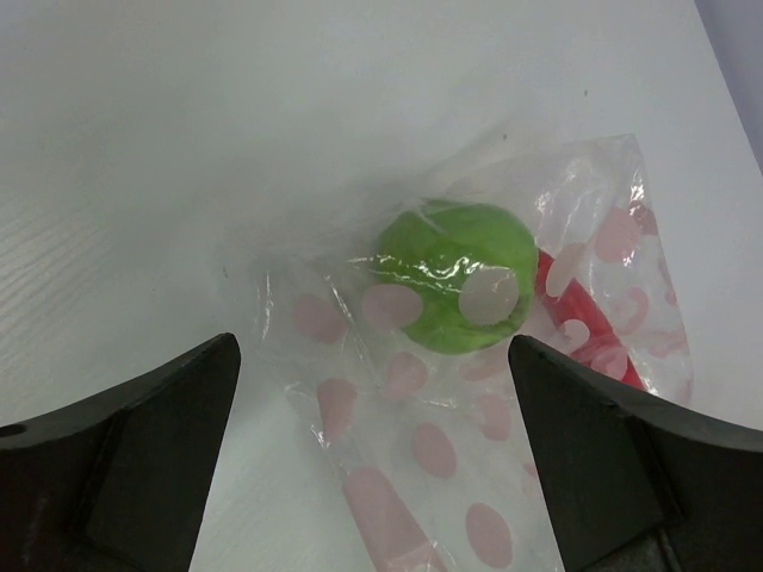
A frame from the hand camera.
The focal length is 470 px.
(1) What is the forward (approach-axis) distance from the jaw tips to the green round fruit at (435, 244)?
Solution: 0.057 m.
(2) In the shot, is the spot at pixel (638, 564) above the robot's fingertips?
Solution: No.
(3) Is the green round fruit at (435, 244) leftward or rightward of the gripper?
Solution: The answer is right.
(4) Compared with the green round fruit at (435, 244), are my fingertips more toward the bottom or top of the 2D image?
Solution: The fingertips are nearer the bottom of the 2D image than the green round fruit at (435, 244).
